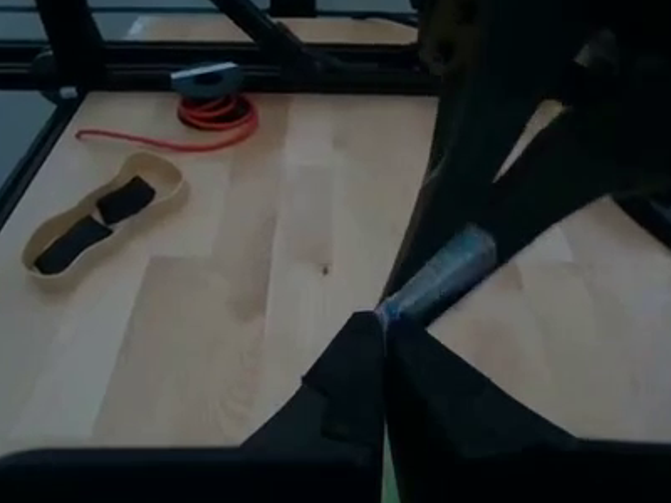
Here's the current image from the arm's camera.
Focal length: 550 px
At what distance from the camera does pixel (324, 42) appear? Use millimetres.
590

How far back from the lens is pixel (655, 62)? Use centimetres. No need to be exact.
12

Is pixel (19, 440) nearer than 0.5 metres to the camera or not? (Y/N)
Y

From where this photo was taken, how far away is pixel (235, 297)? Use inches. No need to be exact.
14

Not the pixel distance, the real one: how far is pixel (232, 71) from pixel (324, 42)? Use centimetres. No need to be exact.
13

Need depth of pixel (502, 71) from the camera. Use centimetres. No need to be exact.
11

